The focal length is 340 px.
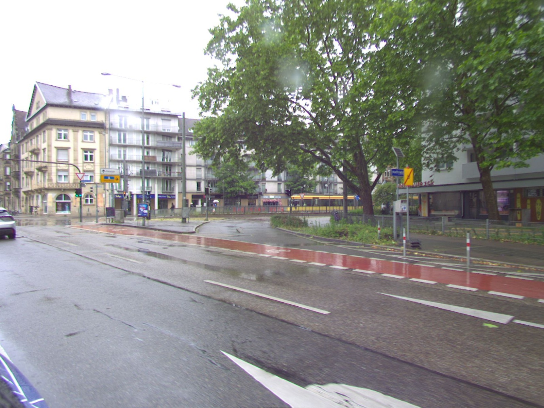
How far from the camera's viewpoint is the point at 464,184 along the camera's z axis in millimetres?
29876

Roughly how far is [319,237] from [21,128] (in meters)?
88.0

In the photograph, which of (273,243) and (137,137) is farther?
(137,137)

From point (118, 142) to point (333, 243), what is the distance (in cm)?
5721

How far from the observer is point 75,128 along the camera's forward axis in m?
59.4

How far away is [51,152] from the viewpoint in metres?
58.3

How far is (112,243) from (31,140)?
6723 cm

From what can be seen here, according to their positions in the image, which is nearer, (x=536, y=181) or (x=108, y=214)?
(x=536, y=181)

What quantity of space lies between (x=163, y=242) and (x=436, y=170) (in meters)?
24.7

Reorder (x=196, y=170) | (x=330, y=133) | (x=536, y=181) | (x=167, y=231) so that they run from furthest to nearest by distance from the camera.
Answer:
(x=196, y=170) → (x=536, y=181) → (x=330, y=133) → (x=167, y=231)

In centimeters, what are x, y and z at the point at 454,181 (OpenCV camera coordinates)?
(1793, -214, 3295)

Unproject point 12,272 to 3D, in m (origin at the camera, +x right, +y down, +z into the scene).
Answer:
(-6.11, 1.58, 8.10)

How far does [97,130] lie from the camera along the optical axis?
60788 millimetres

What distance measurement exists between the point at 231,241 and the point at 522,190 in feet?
82.9

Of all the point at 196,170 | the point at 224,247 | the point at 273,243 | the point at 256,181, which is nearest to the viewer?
the point at 224,247

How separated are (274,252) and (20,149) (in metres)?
84.0

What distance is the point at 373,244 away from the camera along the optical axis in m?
13.5

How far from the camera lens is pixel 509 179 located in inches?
1101

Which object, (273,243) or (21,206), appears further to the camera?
(21,206)

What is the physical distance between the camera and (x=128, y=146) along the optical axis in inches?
2475

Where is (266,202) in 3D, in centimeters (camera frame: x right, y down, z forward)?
(-112, -37, 7639)

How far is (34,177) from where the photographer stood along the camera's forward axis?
2599 inches

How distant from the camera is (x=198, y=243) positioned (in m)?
14.6
